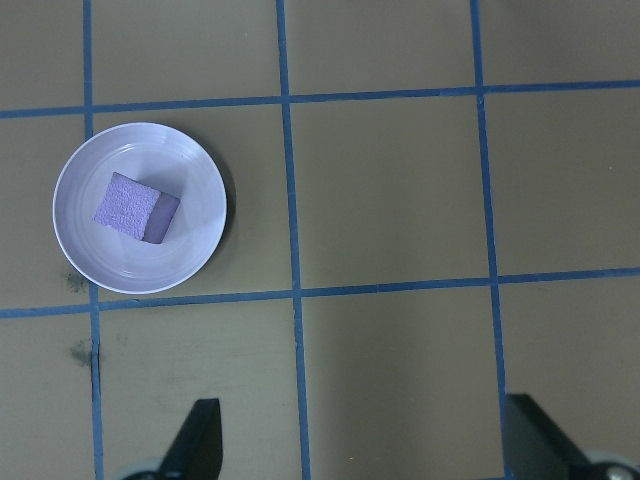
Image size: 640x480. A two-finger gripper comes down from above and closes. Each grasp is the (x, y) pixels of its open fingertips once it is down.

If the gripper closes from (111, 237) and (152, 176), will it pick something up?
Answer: Yes

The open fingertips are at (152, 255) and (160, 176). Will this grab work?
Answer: Yes

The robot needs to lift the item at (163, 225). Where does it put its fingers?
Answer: [[119, 244], [155, 175]]

